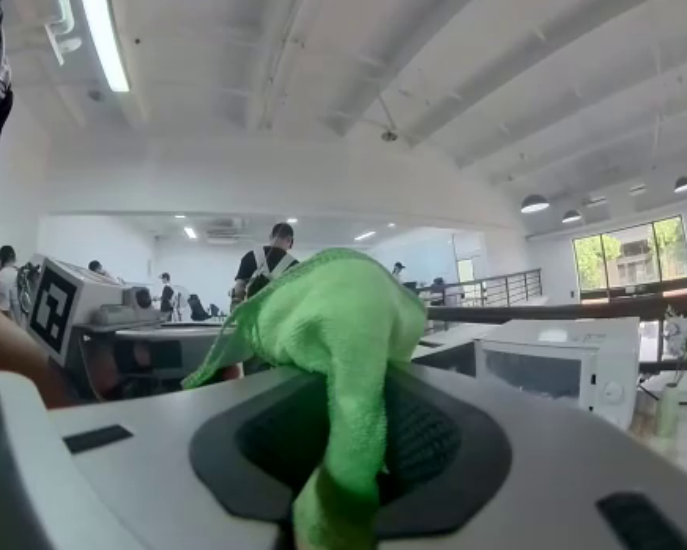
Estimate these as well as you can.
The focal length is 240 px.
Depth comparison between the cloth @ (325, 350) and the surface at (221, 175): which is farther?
Looks like the surface at (221, 175).

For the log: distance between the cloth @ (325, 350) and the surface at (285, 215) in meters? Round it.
Straight line: 3.1 meters.

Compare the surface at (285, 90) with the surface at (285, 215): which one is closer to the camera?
The surface at (285, 90), I think.

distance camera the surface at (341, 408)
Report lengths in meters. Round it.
The surface at (341, 408) sits about 0.1 meters away.

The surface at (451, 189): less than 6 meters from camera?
yes

